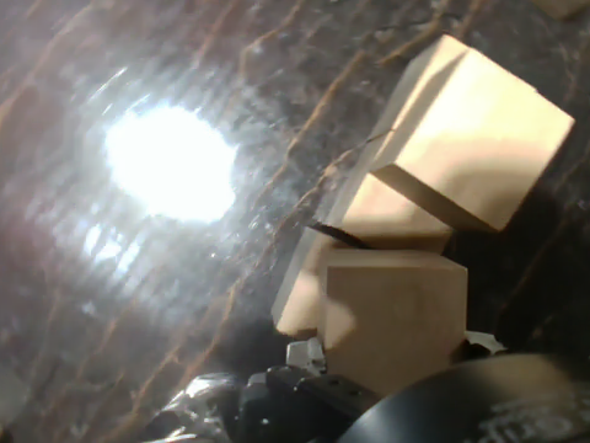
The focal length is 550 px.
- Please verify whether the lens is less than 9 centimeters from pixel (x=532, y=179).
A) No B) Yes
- A
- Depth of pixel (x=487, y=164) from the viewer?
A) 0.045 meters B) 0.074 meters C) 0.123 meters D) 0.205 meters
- D
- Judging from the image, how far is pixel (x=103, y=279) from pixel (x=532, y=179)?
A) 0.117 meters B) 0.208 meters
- B
